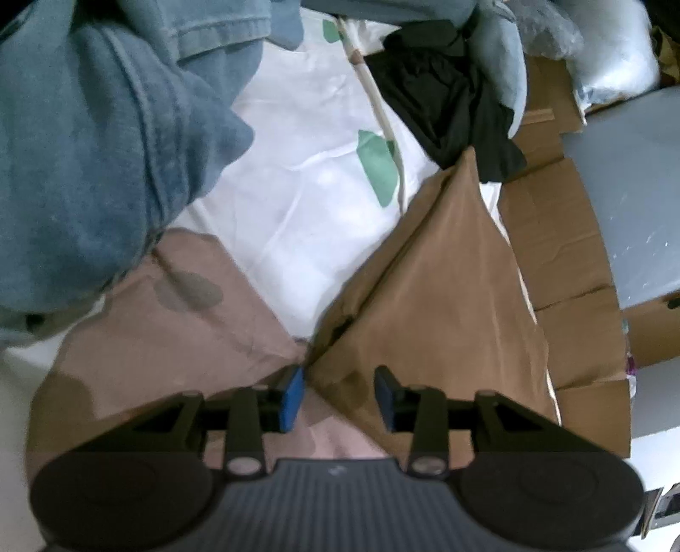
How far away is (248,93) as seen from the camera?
166 mm

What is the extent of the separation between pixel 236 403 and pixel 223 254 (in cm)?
7.4

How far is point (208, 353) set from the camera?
116mm

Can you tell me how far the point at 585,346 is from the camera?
50.8 cm

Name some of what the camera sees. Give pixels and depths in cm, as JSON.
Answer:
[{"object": "white sheet", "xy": [306, 204], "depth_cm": 17.4}, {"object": "black garment", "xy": [446, 102], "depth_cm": 32.0}, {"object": "pinkish cloth", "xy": [170, 323], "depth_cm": 10.9}, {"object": "folded cloth", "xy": [434, 305], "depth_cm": 22.9}]

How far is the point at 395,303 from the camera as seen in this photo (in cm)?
19.1

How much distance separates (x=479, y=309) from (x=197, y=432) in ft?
0.92

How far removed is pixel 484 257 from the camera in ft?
1.05

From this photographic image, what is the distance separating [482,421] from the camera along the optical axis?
0.07m

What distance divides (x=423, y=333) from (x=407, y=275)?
45 mm

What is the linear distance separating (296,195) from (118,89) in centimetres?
12.7

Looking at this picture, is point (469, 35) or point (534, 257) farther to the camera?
point (534, 257)

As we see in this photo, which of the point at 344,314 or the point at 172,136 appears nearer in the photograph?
the point at 172,136

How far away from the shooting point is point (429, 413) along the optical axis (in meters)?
0.08

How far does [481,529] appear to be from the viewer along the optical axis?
0.111 ft

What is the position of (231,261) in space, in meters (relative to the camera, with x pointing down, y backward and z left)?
(-0.010, -0.135, 0.050)

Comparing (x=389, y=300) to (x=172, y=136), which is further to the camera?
(x=389, y=300)

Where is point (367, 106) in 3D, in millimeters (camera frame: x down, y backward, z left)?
(-161, -249, -25)
